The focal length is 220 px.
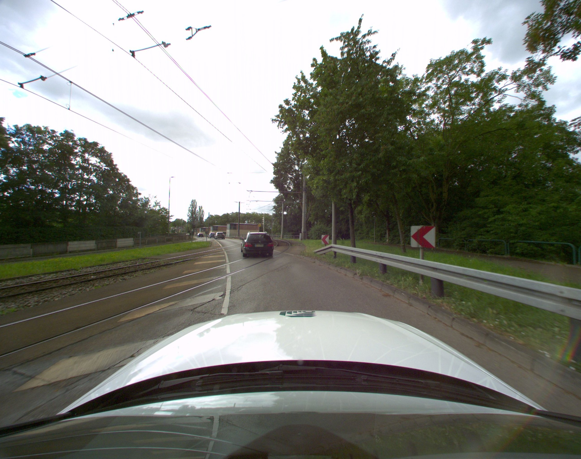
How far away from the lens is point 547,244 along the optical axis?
10179 mm

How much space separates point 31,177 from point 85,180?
3751mm

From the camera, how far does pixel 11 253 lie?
14.0 m

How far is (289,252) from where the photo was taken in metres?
14.3

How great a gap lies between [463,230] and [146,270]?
65.3ft

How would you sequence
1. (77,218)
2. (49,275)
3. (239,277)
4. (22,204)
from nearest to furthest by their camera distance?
(239,277) → (49,275) → (22,204) → (77,218)

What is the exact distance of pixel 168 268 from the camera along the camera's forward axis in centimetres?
913

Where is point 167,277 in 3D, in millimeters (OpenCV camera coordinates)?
(-4203, 1618, 7209)

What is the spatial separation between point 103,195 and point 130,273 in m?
17.3

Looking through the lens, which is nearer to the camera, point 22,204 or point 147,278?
point 147,278

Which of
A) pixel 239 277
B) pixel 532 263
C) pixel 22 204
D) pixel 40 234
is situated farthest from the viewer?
pixel 40 234

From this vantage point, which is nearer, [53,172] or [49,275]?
[49,275]

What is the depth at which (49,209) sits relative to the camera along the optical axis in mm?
19076

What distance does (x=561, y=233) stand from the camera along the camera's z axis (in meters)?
9.74

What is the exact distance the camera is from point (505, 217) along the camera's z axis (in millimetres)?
11386

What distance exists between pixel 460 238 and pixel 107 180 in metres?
29.7

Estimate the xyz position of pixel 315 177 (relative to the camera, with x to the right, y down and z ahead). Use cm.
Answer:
(117, -278, 1211)

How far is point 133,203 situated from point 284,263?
2603cm

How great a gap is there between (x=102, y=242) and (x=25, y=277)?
14.6 meters

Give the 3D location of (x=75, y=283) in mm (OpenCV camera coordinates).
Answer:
(-6744, 1686, 6686)

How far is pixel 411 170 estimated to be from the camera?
1052cm

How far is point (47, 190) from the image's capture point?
56.8ft

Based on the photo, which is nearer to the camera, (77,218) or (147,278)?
(147,278)
